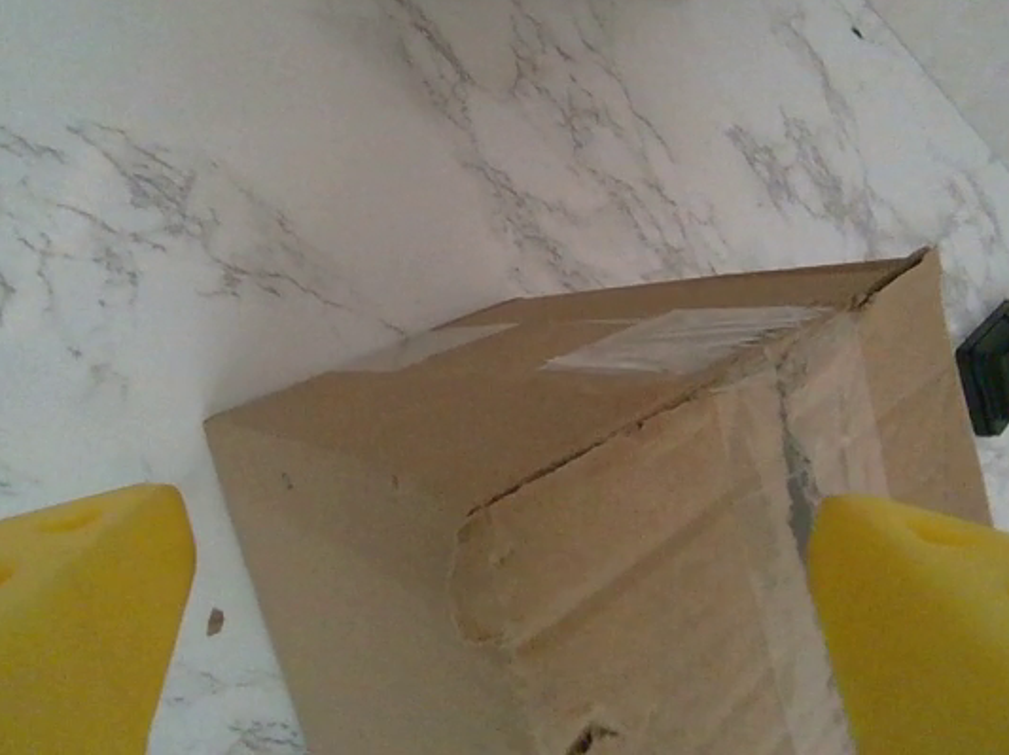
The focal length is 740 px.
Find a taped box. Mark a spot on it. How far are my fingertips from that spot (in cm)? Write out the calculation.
Where the fingertips would meet: pixel (500, 528), depth ≈ 9.5 cm
Taped box: pixel (523, 526), depth ≈ 10.1 cm
Forward = object depth - fingertip depth = 10.1 - 9.5 = 0.6 cm
Right of the fingertips ≈ 0.3 cm
Down from the fingertips ≈ 0.1 cm
Distance = √(forward² + right² + down²) = √(0.6² + 0.3² + 0.1²) = 0.7 cm
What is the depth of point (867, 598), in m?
0.081
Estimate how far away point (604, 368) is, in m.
0.152
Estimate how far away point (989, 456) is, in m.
0.549
